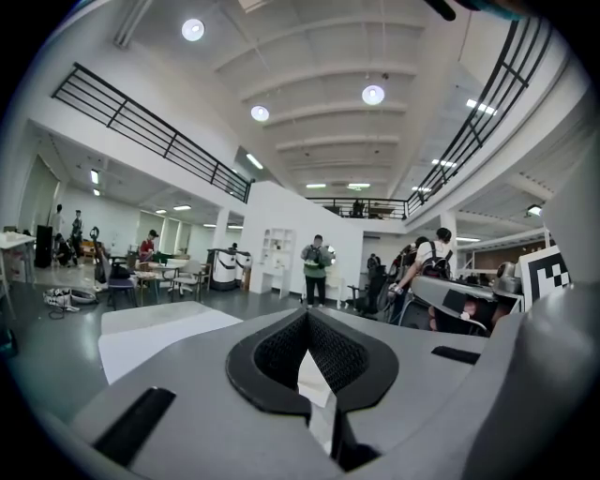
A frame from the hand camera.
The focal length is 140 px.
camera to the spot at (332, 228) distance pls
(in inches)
151.1 inches or so.
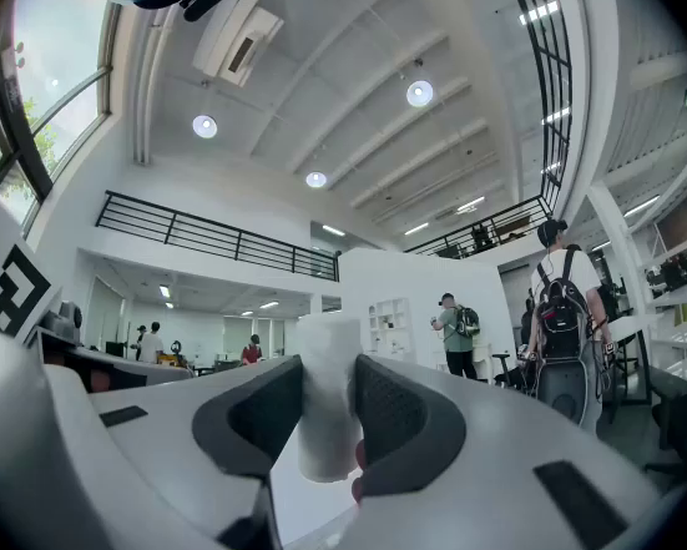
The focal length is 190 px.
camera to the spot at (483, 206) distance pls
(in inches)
260.5 inches or so.
